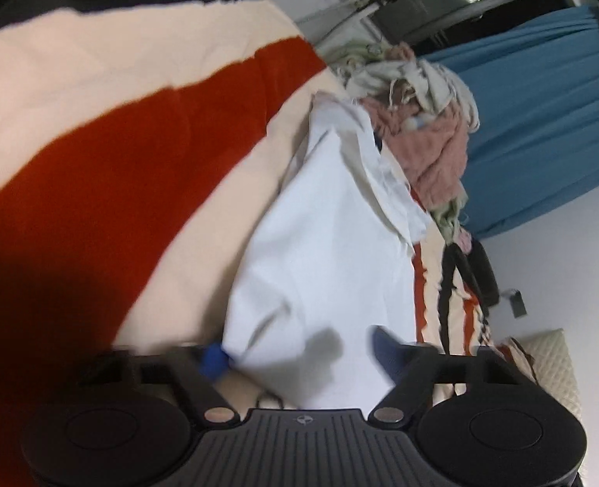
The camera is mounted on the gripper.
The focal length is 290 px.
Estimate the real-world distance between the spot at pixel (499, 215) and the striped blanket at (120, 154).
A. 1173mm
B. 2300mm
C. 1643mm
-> B
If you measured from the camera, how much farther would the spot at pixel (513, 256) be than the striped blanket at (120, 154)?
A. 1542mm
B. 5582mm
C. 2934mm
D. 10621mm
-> A
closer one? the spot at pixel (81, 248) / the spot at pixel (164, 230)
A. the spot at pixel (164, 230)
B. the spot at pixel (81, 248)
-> B
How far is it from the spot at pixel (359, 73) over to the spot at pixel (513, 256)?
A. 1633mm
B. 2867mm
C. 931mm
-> A
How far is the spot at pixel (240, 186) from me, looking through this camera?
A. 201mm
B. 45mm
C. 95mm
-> A
